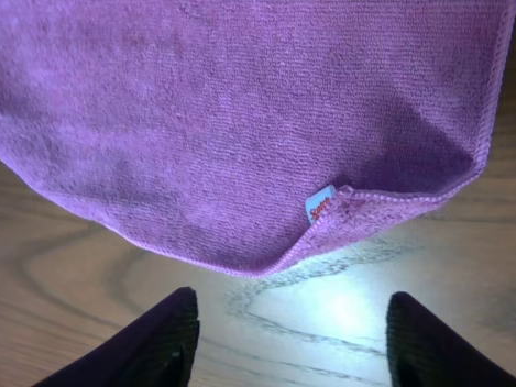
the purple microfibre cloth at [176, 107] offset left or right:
Left by 6.2 centimetres.
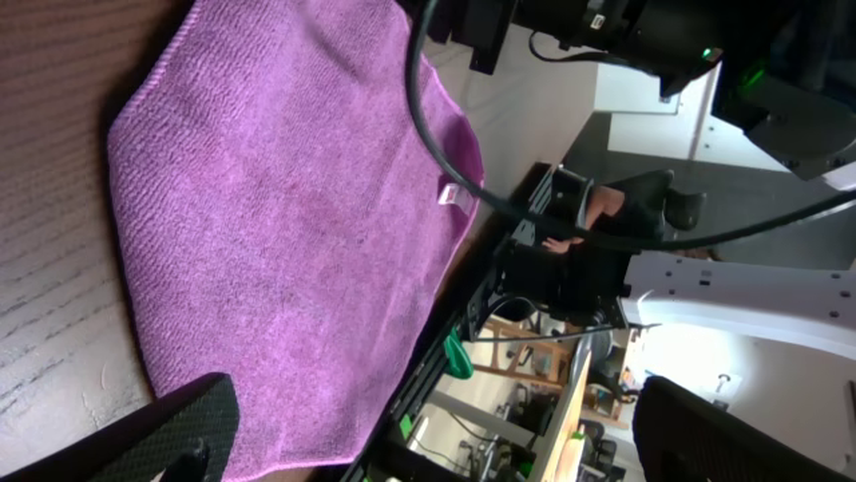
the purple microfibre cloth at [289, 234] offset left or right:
Left by 8.1 centimetres.
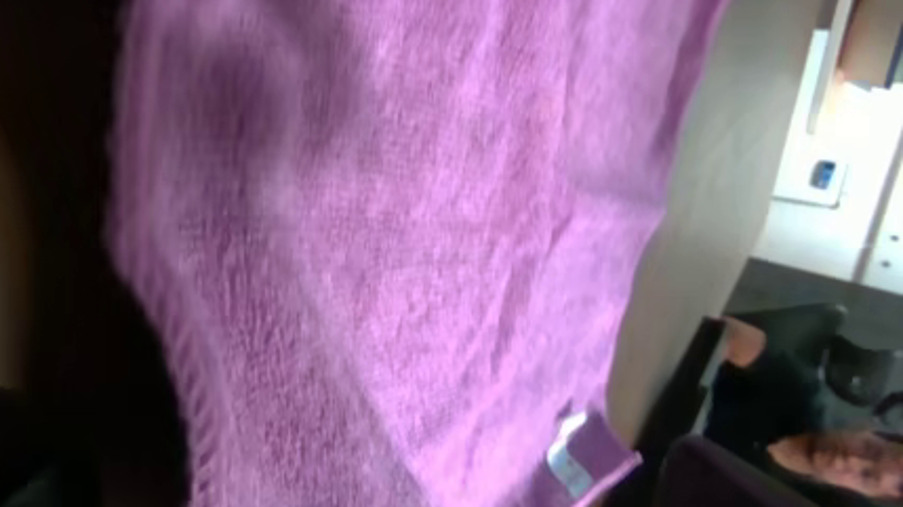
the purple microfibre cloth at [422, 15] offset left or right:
Right by 1.1 centimetres.
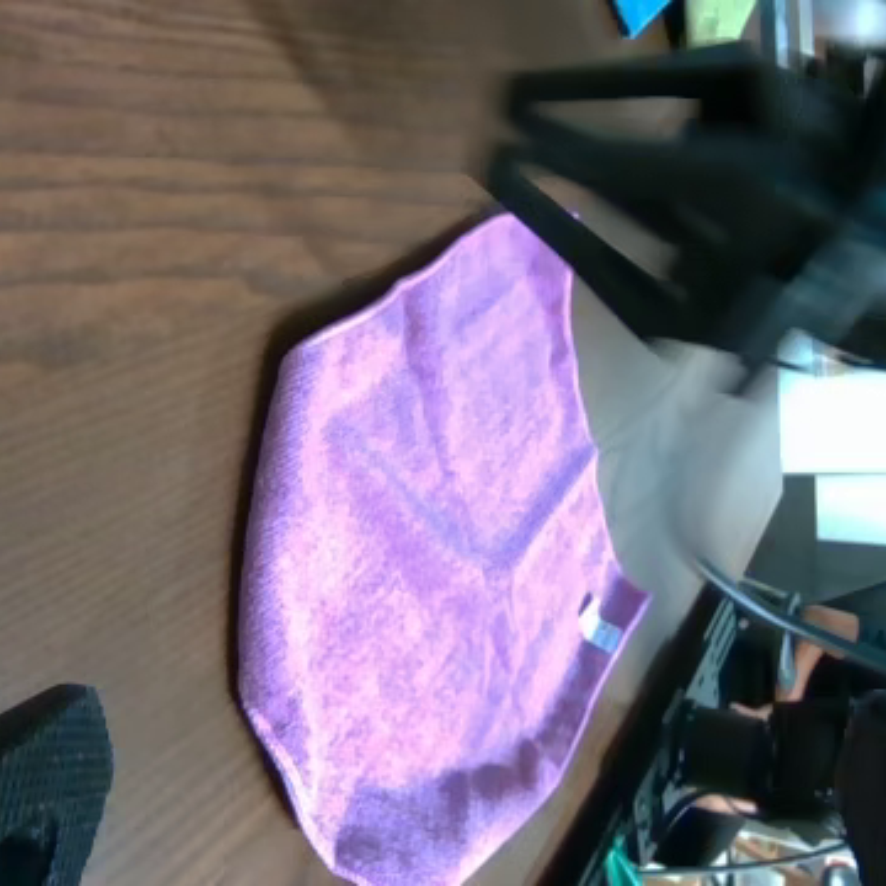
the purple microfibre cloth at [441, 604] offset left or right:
Left by 1.2 centimetres.
